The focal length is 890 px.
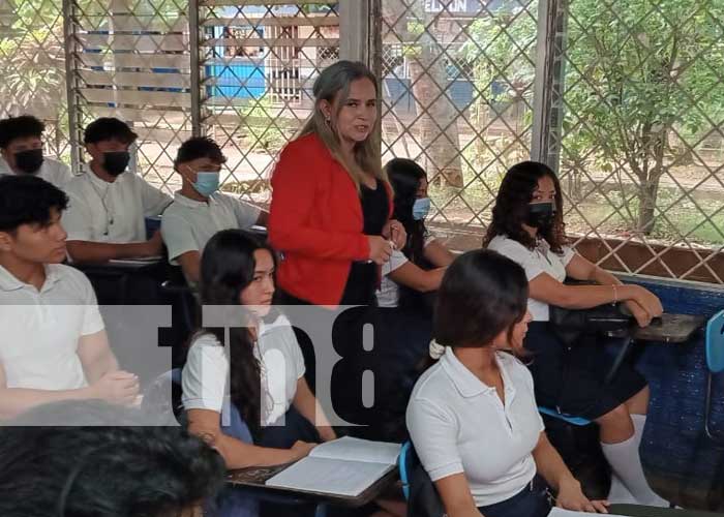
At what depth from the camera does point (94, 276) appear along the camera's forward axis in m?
3.19

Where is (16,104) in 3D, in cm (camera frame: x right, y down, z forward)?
(-201, -89, 515)

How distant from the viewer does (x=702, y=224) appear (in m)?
3.14

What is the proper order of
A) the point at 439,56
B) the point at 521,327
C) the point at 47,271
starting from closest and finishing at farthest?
the point at 521,327
the point at 47,271
the point at 439,56

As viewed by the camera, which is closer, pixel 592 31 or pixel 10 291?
pixel 10 291

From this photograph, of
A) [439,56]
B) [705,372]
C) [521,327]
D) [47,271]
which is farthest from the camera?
[439,56]

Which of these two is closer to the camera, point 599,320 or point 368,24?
point 599,320

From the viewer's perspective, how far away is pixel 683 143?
10.4ft

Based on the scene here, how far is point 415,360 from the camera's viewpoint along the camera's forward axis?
8.22 feet

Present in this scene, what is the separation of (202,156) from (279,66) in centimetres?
89

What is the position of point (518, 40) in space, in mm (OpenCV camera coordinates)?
(589, -818, 3332)

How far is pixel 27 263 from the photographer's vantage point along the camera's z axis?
86.6 inches

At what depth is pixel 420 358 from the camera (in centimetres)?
251

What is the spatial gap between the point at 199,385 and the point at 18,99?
377 centimetres

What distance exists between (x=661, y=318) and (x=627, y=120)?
0.88 m

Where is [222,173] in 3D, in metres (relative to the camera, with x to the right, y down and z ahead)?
(-0.67, -0.41, 4.27)

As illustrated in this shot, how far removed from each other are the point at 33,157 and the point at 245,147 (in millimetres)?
951

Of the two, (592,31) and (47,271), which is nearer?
(47,271)

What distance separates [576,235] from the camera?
344 centimetres

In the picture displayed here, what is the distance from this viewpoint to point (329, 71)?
2410 mm

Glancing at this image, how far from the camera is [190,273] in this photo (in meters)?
3.13

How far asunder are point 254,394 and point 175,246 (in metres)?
1.33

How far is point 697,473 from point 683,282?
653 mm
